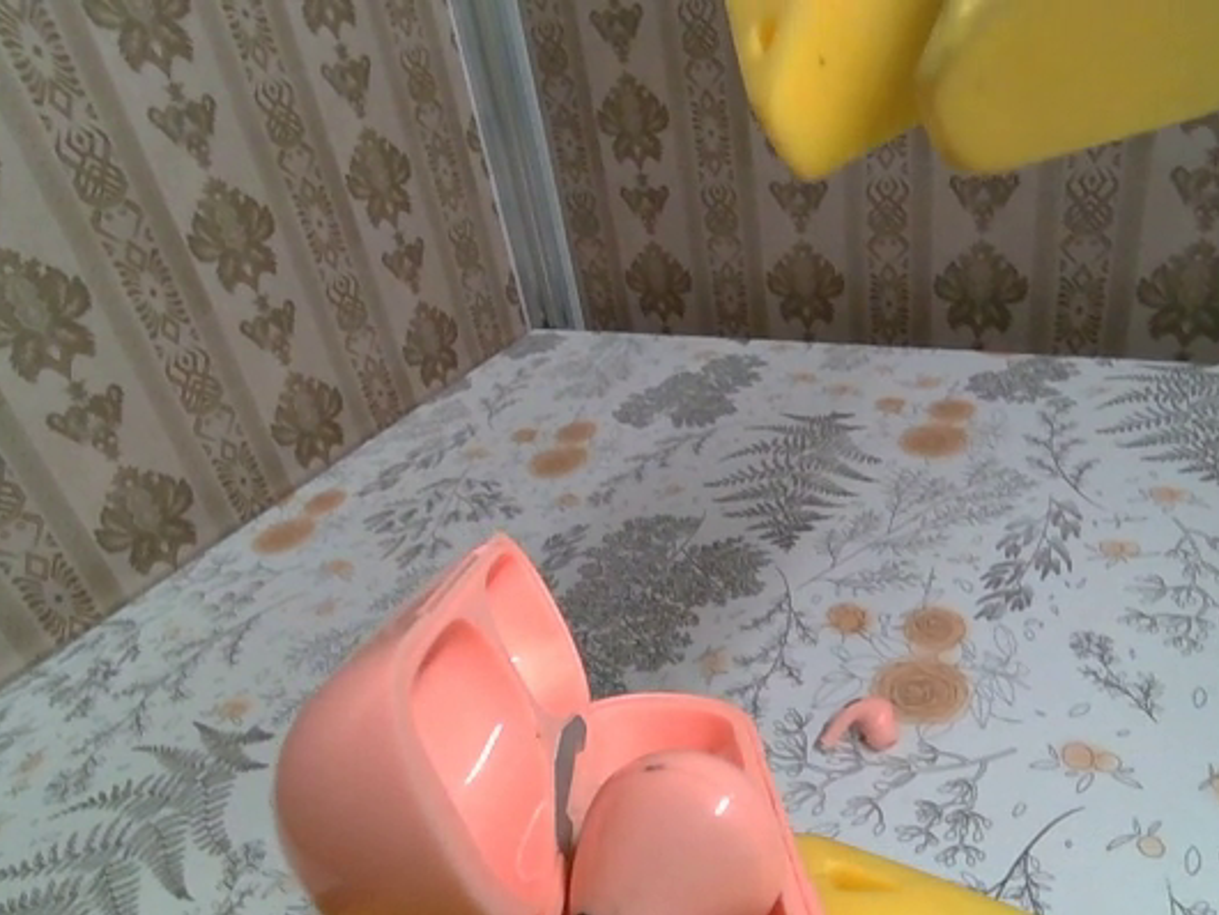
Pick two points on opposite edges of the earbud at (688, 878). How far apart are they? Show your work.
Real size: about 1.5 cm
Endpoints: (571, 878), (783, 878)
Apparent size = 783 - 571 = 212 px
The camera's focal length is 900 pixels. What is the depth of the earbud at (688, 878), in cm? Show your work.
Depth = focal length * real size / apparent size = 900 * 1.5 / 212 = 6.4 cm
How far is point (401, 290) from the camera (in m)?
0.73
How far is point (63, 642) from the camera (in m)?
0.54
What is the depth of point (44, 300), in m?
0.51
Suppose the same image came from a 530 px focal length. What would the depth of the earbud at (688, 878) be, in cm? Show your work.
Depth = focal length * real size / apparent size = 530 * 1.5 / 212 = 3.8 cm
